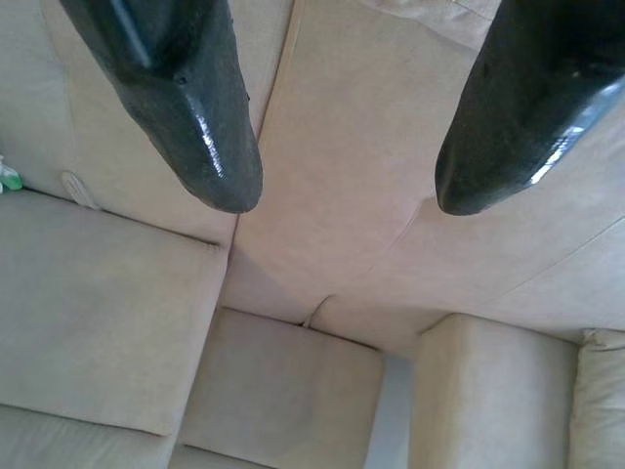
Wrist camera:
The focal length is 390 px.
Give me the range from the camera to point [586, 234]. Point [586, 234] is at a depth of 25.5 inches.
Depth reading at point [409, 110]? The image puts point [409, 110] at a depth of 19.8 inches.
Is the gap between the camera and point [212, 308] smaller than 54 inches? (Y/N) Y
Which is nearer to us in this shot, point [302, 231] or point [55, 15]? Comparing point [302, 231] with point [55, 15], the nearer to the camera is point [55, 15].
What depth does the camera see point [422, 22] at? Looking through the camera, point [422, 22] is about 16.2 inches away.
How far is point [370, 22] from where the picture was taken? Seen from the camera, point [370, 22] lies at a depth of 16.8 inches.
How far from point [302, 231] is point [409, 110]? The segment joining point [409, 110] and point [302, 231] has a length of 13.8 inches.
